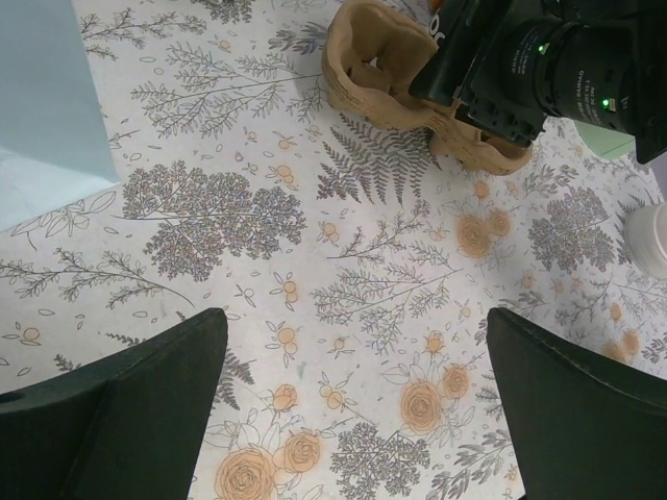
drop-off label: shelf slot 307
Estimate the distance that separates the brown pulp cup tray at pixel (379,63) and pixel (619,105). 243 mm.
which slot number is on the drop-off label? slot 307
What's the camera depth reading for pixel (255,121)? 373 mm.
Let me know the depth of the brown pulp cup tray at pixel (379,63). 414 mm.
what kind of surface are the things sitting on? they're on a pale surface printed with ferns, leafy sprigs and orange-tan flowers.
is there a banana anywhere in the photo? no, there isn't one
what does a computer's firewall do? blocks unwanted network traffic
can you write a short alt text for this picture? a gripper's view of a brown pulp tray on a surface printed with plants and flowers.
